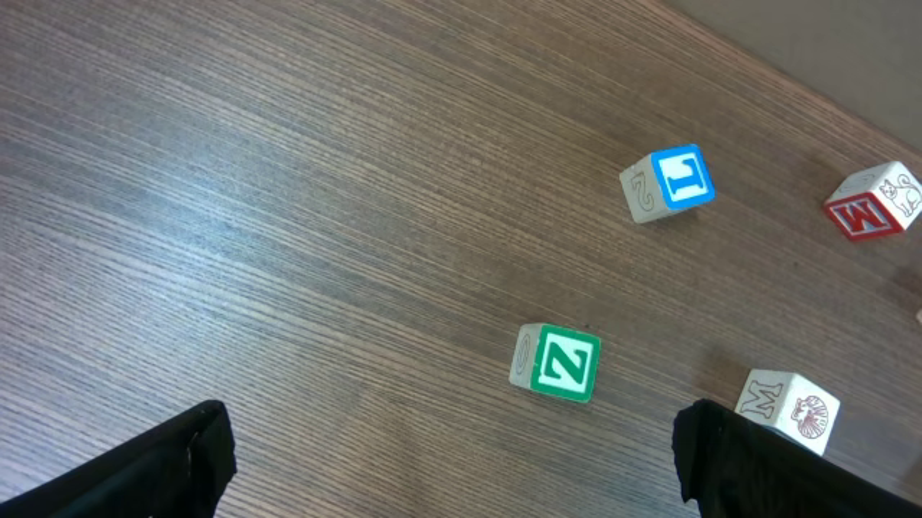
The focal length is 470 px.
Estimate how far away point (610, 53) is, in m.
0.28
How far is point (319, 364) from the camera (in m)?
0.22
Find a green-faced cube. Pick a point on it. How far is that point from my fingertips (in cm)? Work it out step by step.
Where the fingertips would meet: pixel (458, 425), depth ≈ 9.5 cm
Green-faced cube: pixel (555, 360), depth ≈ 20.8 cm
Forward = object depth - fingertip depth = 20.8 - 9.5 = 11.3 cm
Right of the fingertips ≈ 4.2 cm
Down from the fingertips ≈ 1.1 cm
Distance = √(forward² + right² + down²) = √(11.3² + 4.2² + 1.1²) = 12.1 cm
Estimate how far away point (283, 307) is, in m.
0.22
